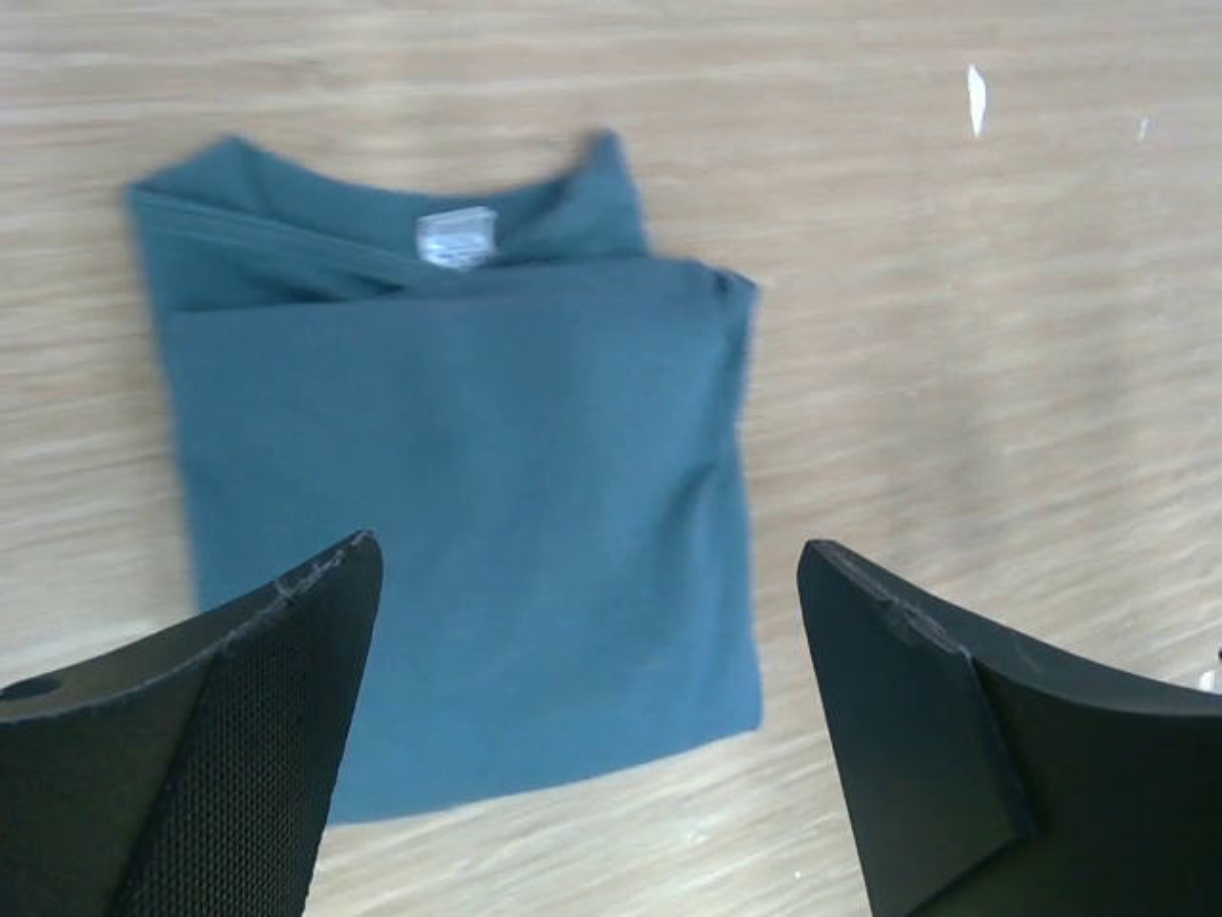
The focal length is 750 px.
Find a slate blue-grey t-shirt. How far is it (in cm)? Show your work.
Pixel: (520, 415)
Edges: (432, 195), (536, 787)
Apparent size = sqrt((536 - 432)^2 + (787 - 195)^2) = 601 px
True size: about 22.8 cm
Distance = focal length * true size / apparent size = 750 * 22.8 / 601 = 28.5 cm
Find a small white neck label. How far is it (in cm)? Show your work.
Pixel: (455, 239)
Edges: (417, 238), (493, 238)
Apparent size = 493 - 417 = 76 px
True size: about 2.9 cm
Distance = focal length * true size / apparent size = 750 * 2.9 / 76 = 28.6 cm
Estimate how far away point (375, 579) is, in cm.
14.7
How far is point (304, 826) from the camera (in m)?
0.110
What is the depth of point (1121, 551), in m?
0.428
